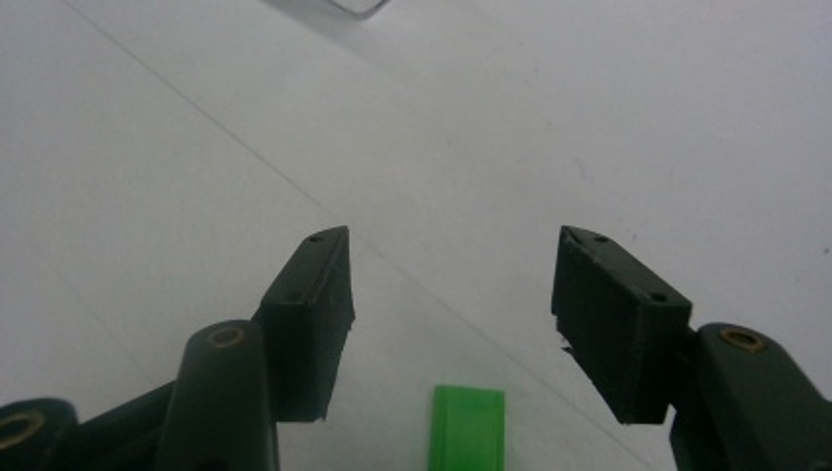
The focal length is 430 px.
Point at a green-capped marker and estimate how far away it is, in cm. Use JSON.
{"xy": [469, 409], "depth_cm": 14.2}
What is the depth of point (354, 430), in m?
0.152
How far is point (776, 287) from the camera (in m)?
0.166
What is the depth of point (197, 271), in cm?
17.7
